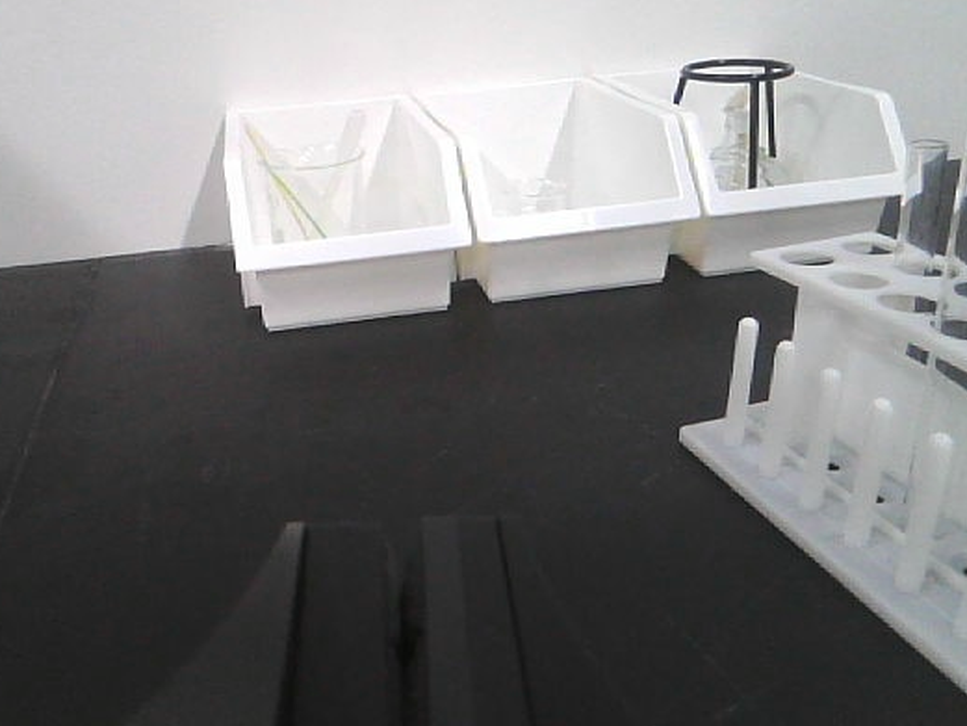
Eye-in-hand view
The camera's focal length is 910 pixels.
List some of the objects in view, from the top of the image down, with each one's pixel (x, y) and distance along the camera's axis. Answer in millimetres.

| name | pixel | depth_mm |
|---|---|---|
| white plastic bin | [839, 145] | 708 |
| white plastic bin | [572, 184] | 826 |
| clear glass beaker | [316, 190] | 684 |
| white plastic bin | [342, 210] | 714 |
| clear glass beaker | [917, 242] | 418 |

